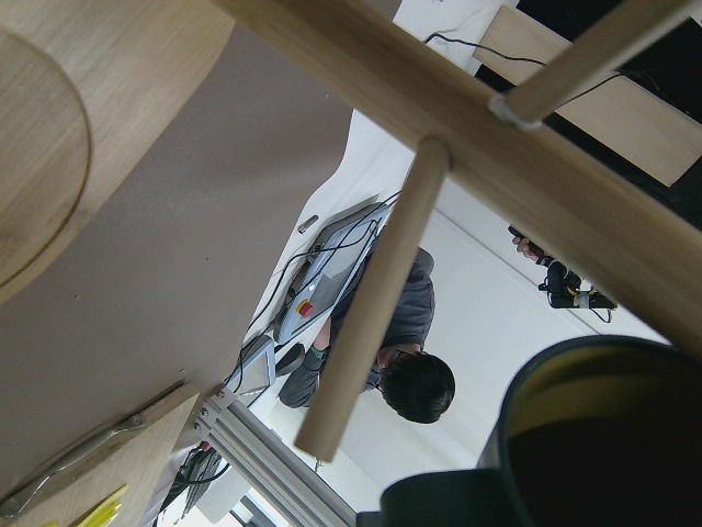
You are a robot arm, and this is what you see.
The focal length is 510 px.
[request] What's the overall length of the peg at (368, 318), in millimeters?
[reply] around 80 mm
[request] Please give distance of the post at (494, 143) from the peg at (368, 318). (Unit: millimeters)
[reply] around 52 mm
